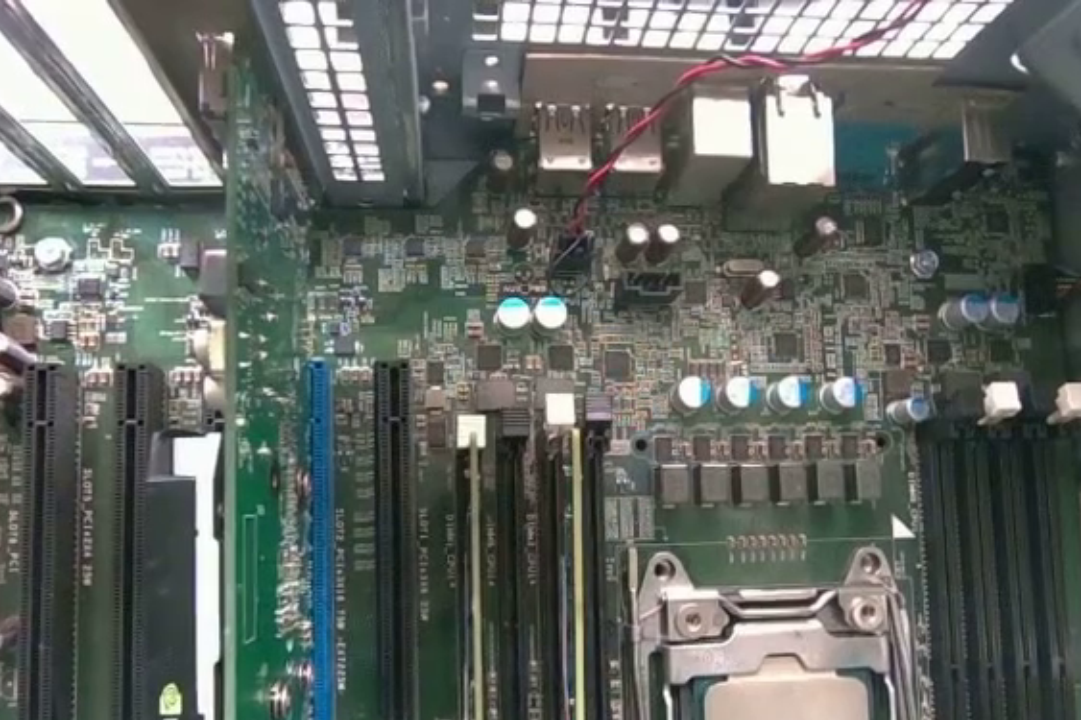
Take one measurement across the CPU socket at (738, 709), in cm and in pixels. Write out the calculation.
Actual size ≈ 7.4 cm
Edges: (638, 713), (916, 702)
Size in the image = √((916 − 638)² + (713 − 702)²) = 278 px
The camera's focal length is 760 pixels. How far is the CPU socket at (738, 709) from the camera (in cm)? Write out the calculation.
Depth = focal length × actual size / size in the image = 760 × 7.4 / 278 = 20.2 cm
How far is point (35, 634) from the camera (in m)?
0.173
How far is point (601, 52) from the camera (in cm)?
16.8
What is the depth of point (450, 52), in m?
0.163
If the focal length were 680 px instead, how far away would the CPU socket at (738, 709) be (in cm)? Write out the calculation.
Depth = focal length × actual size / size in the image = 680 × 7.4 / 278 = 18.1 cm
